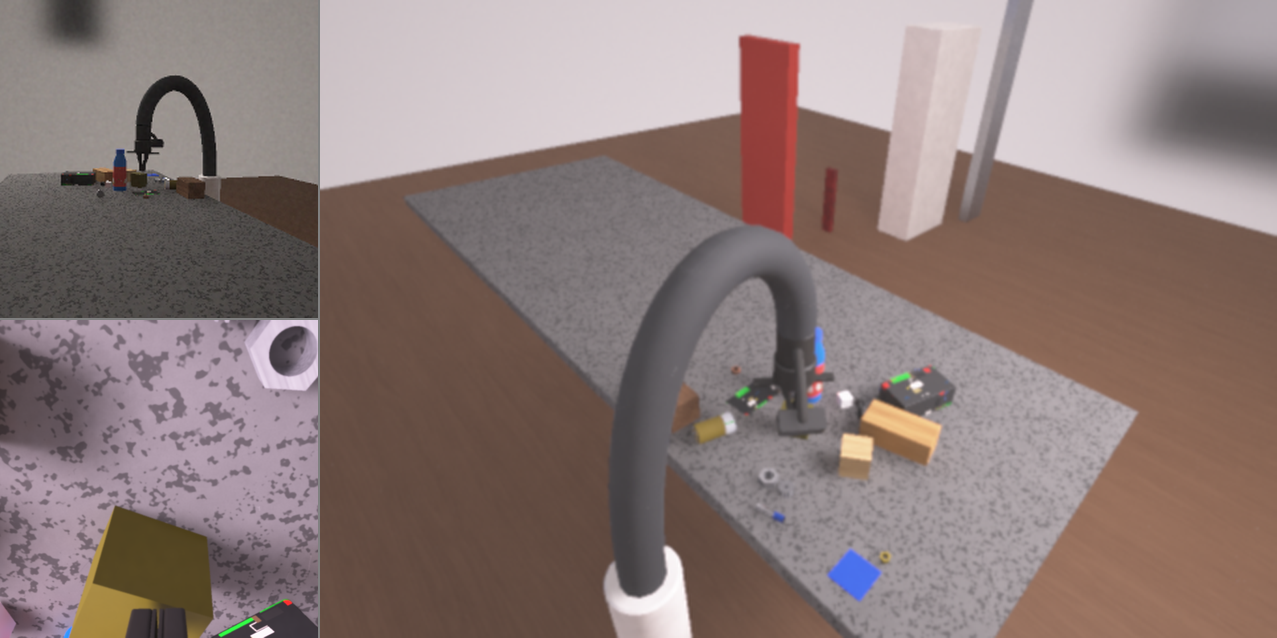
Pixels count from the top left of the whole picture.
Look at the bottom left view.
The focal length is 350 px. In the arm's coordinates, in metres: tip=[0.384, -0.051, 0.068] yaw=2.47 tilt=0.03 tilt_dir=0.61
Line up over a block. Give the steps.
Block: pixel (144, 576)
Going straight down, the gripper lands at: (159, 605)
Error right in the picture ~ -0.006 m
Error up in the picture ~ 0.004 m
Picture right, in the arm's axes = (cos(yaw), sin(yaw)) = (cos(2.47), sin(2.47)) = (-0.783, 0.622)
Picture up, in the arm's axes = (-sin(yaw), cos(yaw)) = (-0.622, -0.783)
Move = error right * picture right + error up * picture up = -0.006 * (-0.783, 0.622) + 0.004 * (-0.622, -0.783) = (0.002, -0.007) m
Goal = tip + move = (0.384, -0.051) + (0.002, -0.007) = (0.386, -0.058) m
Distance to move = sqrt(0.002**2 + (-0.007)**2) = 0.007 m
Lined up before the move (within 0.02 m)? 0.007 < 0.02, so yes
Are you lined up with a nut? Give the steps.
Nut: pixel (300, 368)
Going straight down, the gripper lands at: (159, 605)
Error right in the picture ~ 0.052 m
Error up in the picture ~ 0.077 m
Picture right, in the arm's axes = (cos(yaw), sin(yaw)) = (cos(2.47), sin(2.47)) = (-0.783, 0.622)
Picture up, in the arm's axes = (-sin(yaw), cos(yaw)) = (-0.622, -0.783)
Move = error right * picture right + error up * picture up = 0.052 * (-0.783, 0.622) + 0.077 * (-0.622, -0.783) = (-0.089, -0.028) m
Goal = tip + move = (0.384, -0.051) + (-0.089, -0.028) = (0.295, -0.079) m
Distance to move = sqrt((-0.089)**2 + (-0.028)**2) = 0.093 m
Lined up (within 0.02 m)? 0.093 >= 0.02, so no
